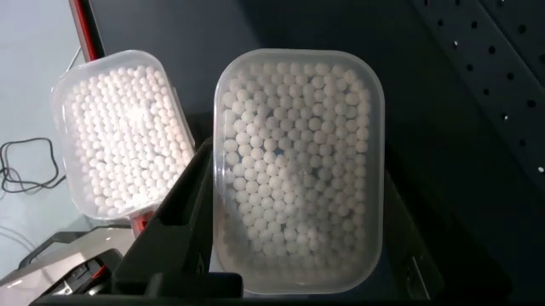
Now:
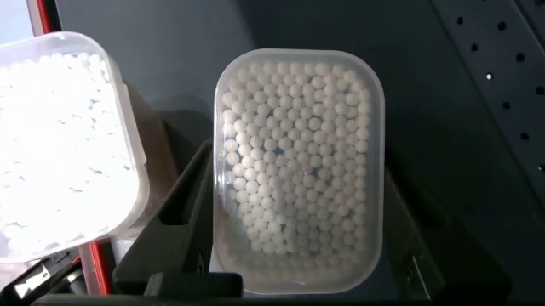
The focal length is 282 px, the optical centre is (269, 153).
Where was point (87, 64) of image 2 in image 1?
[144, 74]
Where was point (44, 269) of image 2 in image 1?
[66, 285]
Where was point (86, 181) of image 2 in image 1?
[152, 161]
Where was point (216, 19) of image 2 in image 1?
[230, 35]
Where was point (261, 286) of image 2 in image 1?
moved
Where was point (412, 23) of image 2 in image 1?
[400, 28]
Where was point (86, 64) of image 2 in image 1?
[144, 74]
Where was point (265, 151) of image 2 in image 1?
moved
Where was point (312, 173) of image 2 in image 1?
moved
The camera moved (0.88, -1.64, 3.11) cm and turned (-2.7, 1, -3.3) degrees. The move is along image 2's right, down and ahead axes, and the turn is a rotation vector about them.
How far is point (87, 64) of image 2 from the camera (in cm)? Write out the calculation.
Same point in image 1: (144, 74)
Lens distortion: small
With the camera's turn undone = (144, 74) rotated by (2.7, -1, 3.3) degrees = (141, 51)
Disparity in x = 141 − 87 = 54 px
Pixels from centre = 141 − 269 = -128 px
Depth = (focal length × move right − pixels from centre × move ahead) / disparity = (282 × 0.88 − (-128) × 3.11) / 54 = (248.16 − (-398.08)) / 54 = 646.24 / 54 = 12.0 cm
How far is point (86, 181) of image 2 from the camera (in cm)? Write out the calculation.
Same point in image 1: (152, 161)
Lens distortion: small
With the camera's turn undone = (152, 161) rotated by (2.7, -1, 3.3) degrees = (146, 141)
Disparity in x = 146 − 86 = 60 px
Pixels from centre = 146 − 269 = -123 px
Depth = (focal length × move right − pixels from centre × move ahead) / disparity = (282 × 0.88 − (-123) × 3.11) / 60 = (248.16 − (-382.53)) / 60 = 630.69 / 60 = 10.5 cm
